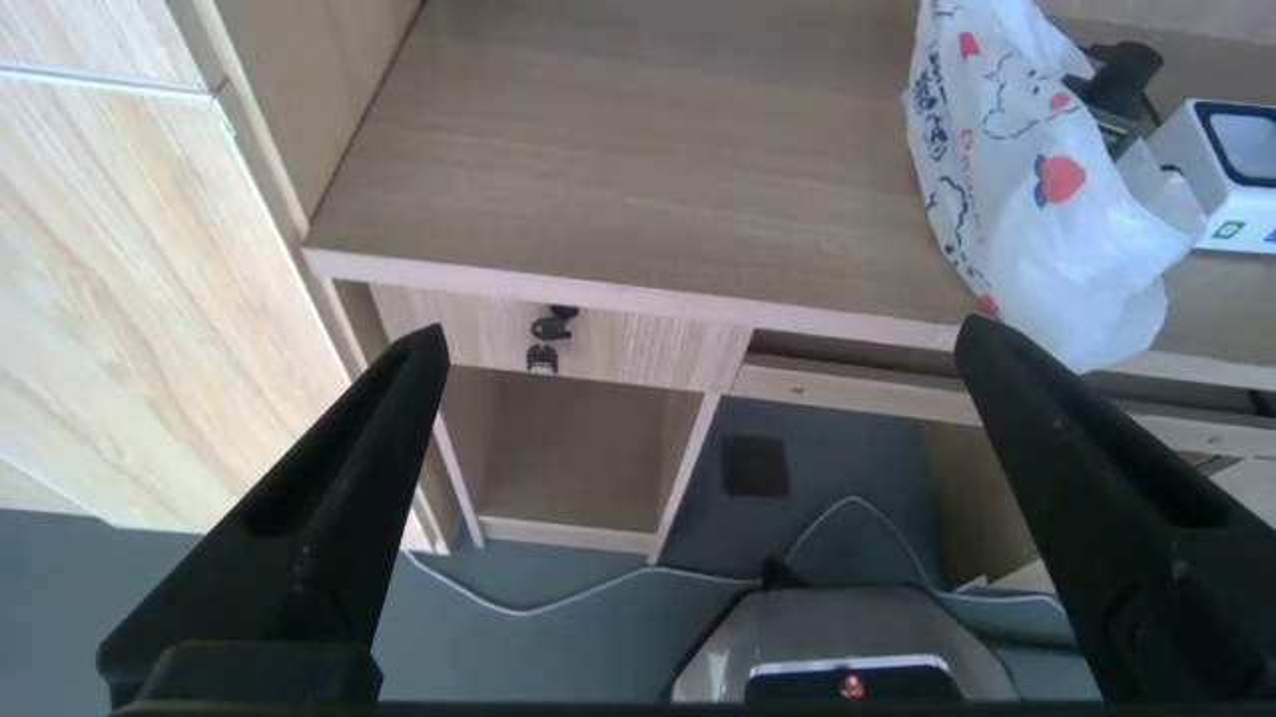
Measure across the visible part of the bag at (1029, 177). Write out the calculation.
Actual size ≈ 12.8 cm
Edge pixels: (941, 248), (1096, 125)
Size in the image = sqrt((1096 - 941)^2 + (248 - 125)^2) = 198 px
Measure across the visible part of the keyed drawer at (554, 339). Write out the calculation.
Actual size ≈ 29.1 cm
Edge pixels: (383, 321), (738, 360)
Size in the image = sqrt((738 - 383)^2 + (360 - 321)^2) = 357 px
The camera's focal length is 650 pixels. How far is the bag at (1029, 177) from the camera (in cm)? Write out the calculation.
Depth = focal length * actual size / size in the image = 650 * 12.8 / 198 = 42.0 cm
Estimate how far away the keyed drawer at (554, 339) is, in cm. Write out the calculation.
Depth = focal length * actual size / size in the image = 650 * 29.1 / 357 = 53.0 cm
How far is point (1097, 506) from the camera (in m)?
0.089
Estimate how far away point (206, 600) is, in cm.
7.3
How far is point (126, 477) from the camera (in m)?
0.801
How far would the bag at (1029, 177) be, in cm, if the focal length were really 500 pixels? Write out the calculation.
Depth = focal length * actual size / size in the image = 500 * 12.8 / 198 = 32.3 cm
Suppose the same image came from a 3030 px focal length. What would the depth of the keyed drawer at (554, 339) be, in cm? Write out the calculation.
Depth = focal length * actual size / size in the image = 3030 * 29.1 / 357 = 247.0 cm
